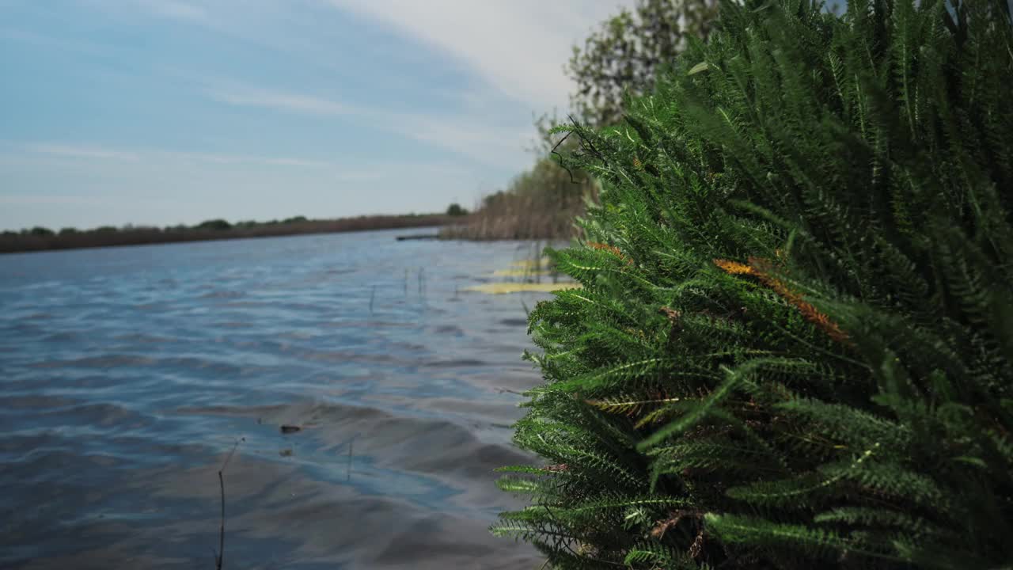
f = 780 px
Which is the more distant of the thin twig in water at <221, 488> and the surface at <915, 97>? The farther one is the thin twig in water at <221, 488>.
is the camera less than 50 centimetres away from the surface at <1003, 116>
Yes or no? no
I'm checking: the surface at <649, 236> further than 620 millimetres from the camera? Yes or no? yes
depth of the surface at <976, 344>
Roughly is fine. Roughly 87 centimetres.
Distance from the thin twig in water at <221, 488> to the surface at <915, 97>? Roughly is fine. approx 120 centimetres
